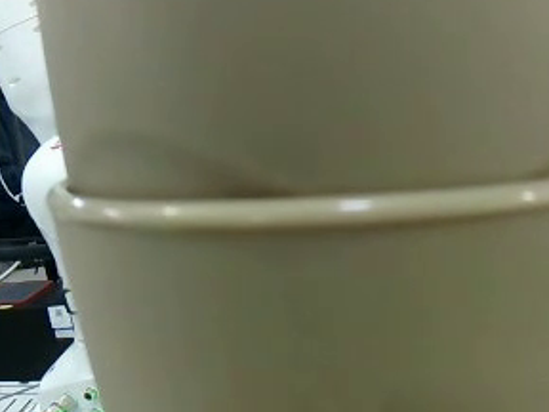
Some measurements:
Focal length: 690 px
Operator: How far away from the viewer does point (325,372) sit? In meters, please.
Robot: 0.061 meters
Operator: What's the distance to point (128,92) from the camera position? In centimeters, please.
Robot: 6.2 centimeters
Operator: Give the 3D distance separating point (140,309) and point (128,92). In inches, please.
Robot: 0.8 inches
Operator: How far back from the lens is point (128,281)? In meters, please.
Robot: 0.066 meters
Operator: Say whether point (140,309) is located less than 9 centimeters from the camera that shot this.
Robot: Yes
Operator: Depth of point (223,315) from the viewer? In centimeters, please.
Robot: 6.1 centimeters
